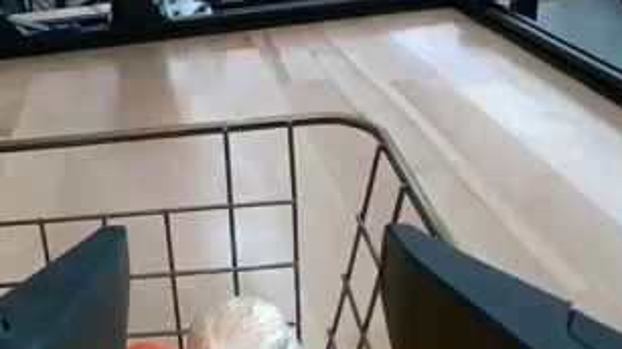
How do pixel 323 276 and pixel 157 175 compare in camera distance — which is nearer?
pixel 323 276

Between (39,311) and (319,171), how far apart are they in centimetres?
40.2

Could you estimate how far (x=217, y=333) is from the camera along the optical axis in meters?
0.217

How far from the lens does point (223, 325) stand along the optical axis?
22.0 centimetres

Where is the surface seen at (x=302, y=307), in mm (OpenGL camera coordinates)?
(-6, -68, -345)

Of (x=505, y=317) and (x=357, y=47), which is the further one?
(x=357, y=47)

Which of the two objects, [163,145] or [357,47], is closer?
[163,145]

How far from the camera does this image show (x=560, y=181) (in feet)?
1.503

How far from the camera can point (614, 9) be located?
12.482ft

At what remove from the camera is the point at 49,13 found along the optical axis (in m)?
0.789

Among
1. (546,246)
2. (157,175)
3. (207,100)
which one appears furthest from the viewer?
(207,100)

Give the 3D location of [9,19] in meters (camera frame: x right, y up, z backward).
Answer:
(-0.346, 0.179, -0.704)

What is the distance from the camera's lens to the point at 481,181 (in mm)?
458

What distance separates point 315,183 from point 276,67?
0.230 m

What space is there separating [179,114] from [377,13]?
13.35 inches

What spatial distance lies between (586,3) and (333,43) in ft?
11.921

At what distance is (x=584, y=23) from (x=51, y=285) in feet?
12.764

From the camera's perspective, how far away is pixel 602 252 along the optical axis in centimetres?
39.0

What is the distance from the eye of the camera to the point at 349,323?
0.335 m

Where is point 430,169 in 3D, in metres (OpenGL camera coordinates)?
(0.079, 0.004, -0.473)

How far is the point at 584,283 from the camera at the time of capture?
1.204 ft

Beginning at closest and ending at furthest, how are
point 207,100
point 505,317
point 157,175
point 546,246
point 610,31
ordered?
point 505,317 < point 546,246 < point 157,175 < point 207,100 < point 610,31

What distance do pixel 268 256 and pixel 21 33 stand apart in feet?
1.615
